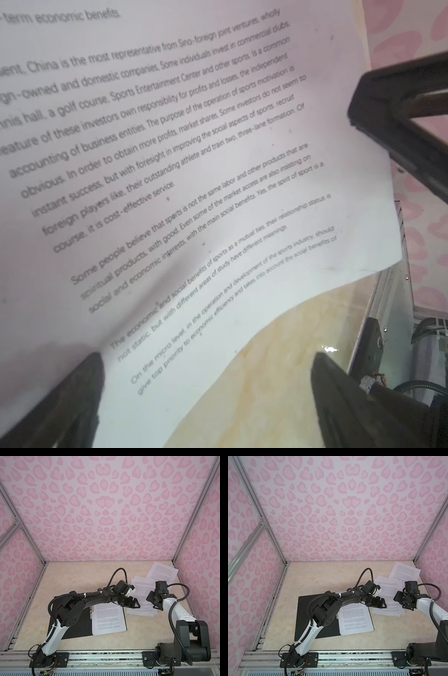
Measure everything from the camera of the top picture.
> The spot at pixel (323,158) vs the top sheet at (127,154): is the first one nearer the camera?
Nope
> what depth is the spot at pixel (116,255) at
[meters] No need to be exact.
0.10
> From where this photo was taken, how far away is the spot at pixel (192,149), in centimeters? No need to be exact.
12
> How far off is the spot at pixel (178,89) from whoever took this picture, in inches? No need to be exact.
4
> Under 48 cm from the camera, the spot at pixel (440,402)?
Yep
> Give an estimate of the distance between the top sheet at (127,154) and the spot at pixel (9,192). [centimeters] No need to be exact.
4
